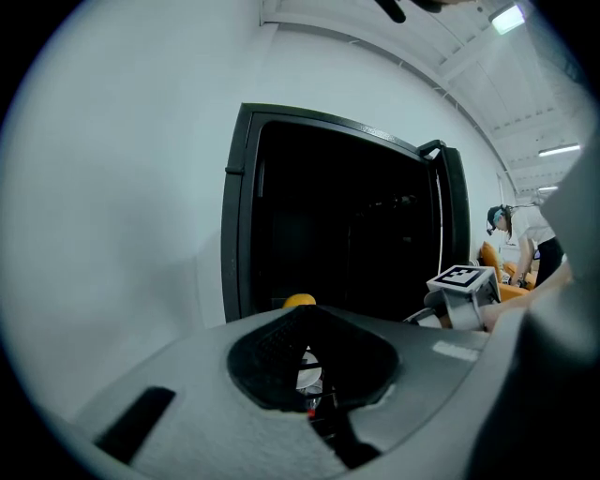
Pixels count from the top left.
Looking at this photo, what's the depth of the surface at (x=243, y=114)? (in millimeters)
148 mm
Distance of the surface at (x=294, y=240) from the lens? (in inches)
18.6 in
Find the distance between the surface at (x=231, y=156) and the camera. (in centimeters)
14.8 cm
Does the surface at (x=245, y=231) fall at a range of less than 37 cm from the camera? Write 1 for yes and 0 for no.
1
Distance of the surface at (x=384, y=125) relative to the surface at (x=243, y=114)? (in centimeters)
94.3 cm
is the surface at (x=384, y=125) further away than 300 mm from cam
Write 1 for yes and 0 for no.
1
